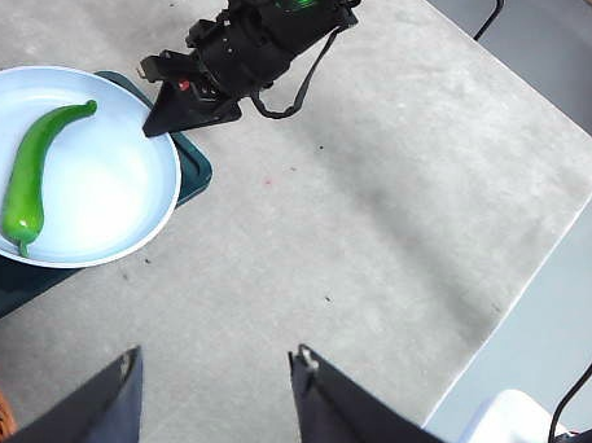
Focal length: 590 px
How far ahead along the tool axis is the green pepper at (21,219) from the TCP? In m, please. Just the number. 0.313
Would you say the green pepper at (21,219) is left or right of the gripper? left
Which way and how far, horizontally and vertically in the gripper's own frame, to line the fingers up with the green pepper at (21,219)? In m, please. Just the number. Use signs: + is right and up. -0.151, -0.066
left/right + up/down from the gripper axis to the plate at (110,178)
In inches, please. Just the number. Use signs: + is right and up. -3.8, -2.2
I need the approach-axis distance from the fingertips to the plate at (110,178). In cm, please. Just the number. 40.0
